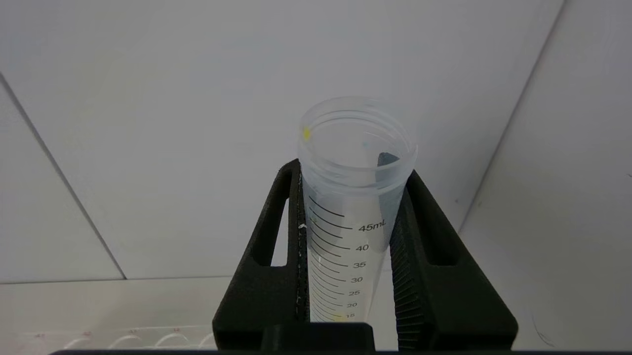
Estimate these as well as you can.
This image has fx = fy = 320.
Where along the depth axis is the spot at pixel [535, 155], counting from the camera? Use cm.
Estimated at 24.9cm.
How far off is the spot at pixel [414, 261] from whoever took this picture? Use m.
The camera is 0.115m from the spot at pixel [414, 261].
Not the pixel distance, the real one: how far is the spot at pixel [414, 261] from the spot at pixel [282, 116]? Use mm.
That's roughly 179mm.
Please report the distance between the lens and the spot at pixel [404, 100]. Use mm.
The spot at pixel [404, 100] sits about 259mm away.
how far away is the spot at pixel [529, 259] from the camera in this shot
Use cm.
That's 26.0cm.
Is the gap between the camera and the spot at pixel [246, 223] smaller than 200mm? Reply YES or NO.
NO.
